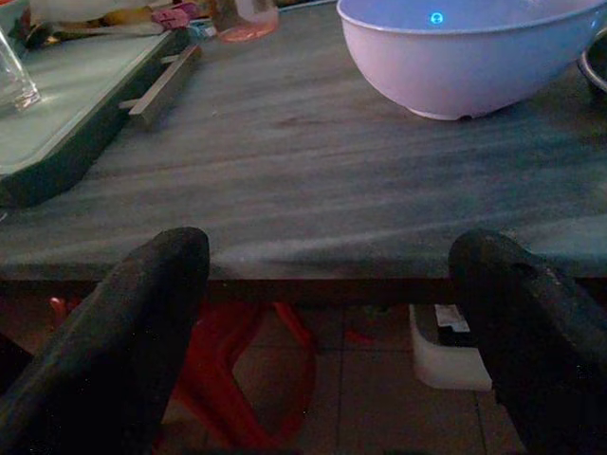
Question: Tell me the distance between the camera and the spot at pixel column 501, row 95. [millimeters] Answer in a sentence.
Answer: The spot at pixel column 501, row 95 sits about 176mm away.

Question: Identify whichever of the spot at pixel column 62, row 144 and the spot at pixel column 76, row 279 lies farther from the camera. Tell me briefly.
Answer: Farther: the spot at pixel column 62, row 144

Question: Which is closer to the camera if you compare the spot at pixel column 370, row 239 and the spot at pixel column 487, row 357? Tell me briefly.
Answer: Closer: the spot at pixel column 487, row 357

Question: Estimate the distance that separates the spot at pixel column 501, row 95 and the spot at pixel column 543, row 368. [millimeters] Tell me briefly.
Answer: About 147mm.

